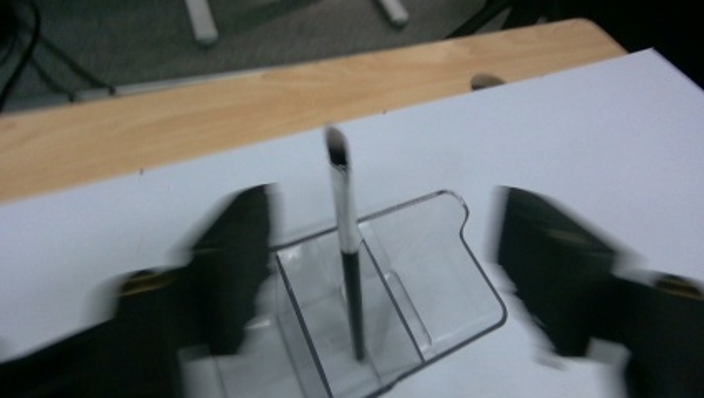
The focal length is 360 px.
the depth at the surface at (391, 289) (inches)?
9.4 in

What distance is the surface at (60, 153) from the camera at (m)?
0.274 m

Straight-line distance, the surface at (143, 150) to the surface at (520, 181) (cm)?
31.5 cm

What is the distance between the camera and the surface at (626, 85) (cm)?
41.0 cm

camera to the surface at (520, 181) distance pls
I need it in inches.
12.2 in

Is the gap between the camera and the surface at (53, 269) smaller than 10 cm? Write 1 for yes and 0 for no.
0

